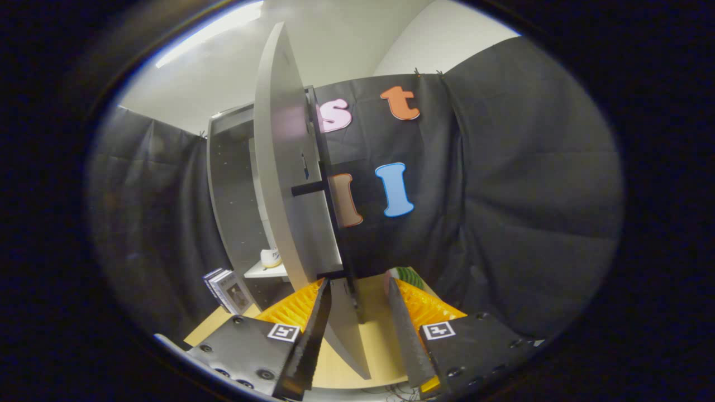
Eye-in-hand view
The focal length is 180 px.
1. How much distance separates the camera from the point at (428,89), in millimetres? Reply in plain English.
From the viewpoint of this photo, the point at (428,89) is 755mm away.
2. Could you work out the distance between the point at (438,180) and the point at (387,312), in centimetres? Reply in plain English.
As the crow flies, the point at (438,180) to the point at (387,312) is 73.2cm.
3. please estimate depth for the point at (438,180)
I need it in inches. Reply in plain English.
The camera is separated from the point at (438,180) by 33.7in.
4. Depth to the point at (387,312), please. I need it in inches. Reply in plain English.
Along the camera's viewing axis, the point at (387,312) is 23.7in out.
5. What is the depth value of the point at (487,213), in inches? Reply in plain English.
Seen from the camera, the point at (487,213) lies at a depth of 28.3in.
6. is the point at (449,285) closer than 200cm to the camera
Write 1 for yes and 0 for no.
1
